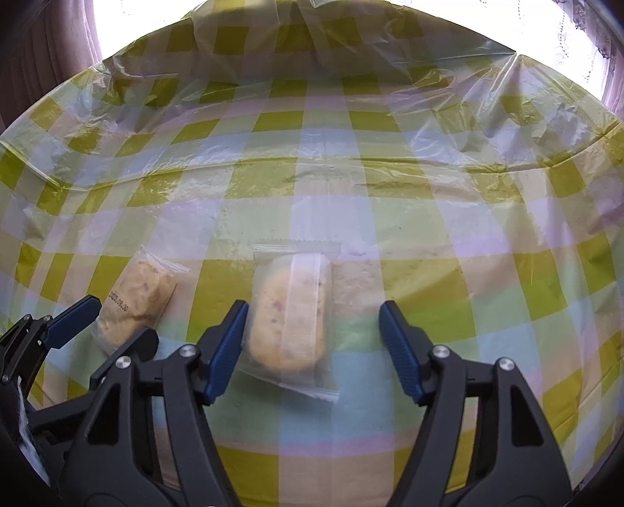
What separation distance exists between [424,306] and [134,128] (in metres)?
0.446

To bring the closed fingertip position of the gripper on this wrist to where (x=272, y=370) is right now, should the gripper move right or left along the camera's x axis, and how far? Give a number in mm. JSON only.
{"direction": "left", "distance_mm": 20}

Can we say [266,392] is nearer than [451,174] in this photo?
Yes

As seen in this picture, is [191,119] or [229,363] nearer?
[229,363]

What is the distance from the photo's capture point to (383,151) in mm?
213

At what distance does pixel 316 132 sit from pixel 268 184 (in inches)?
3.73

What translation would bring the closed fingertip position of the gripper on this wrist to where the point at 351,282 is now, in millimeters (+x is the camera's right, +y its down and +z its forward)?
(20, -14, 5)

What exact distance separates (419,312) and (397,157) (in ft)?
0.485

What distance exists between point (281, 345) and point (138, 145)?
34.3 cm

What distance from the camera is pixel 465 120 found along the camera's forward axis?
23.0 centimetres

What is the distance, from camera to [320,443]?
8.4cm

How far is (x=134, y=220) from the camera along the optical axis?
169 mm

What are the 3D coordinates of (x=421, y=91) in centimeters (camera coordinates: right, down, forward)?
(15.6, -22.3, 27.7)

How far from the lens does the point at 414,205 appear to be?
170 millimetres

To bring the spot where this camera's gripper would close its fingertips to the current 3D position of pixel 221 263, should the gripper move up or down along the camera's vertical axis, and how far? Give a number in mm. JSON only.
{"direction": "up", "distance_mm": 24}

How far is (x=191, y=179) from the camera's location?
19.6cm

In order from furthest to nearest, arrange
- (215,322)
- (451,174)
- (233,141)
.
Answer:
(233,141) > (451,174) > (215,322)

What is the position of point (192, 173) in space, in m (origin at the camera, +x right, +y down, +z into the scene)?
(-0.118, -0.067, 0.202)

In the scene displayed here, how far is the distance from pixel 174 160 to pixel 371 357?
260 millimetres

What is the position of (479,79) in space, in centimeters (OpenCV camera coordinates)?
(25.2, -25.1, 23.7)

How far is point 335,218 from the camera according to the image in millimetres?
163

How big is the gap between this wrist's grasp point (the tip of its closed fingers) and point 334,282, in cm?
1.8

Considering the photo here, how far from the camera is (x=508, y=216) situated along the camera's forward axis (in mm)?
161

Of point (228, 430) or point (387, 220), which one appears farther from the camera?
point (387, 220)

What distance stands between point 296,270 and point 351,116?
0.225 m

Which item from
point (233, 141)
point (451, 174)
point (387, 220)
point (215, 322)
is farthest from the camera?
point (233, 141)

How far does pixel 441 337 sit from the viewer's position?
11.2 cm
